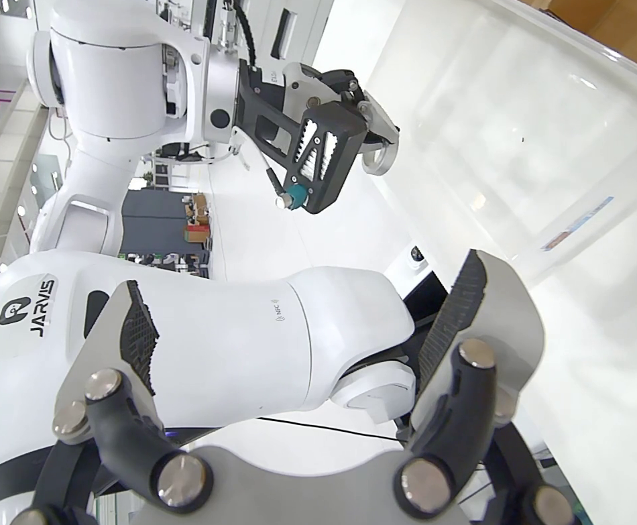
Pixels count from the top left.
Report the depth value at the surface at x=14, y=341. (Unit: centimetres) ~29.7 cm
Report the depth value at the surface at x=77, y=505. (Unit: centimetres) ~6.2 cm
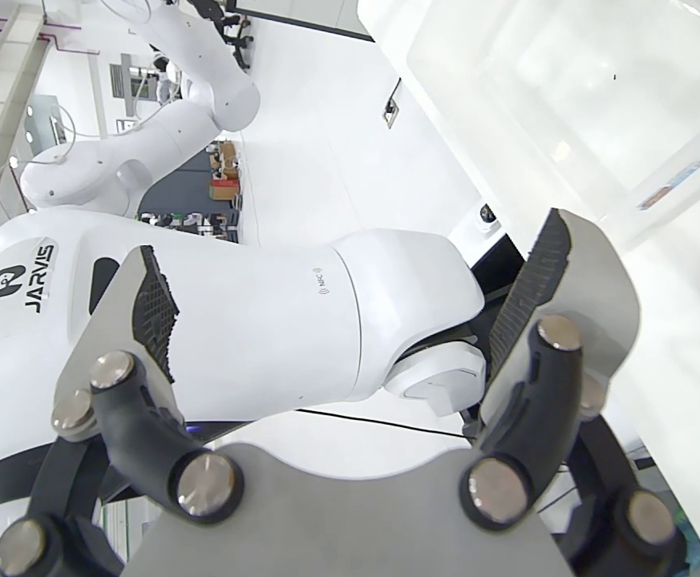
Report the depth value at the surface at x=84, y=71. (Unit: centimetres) ~467.6 cm
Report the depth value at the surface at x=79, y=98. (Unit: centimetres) ~477.1 cm
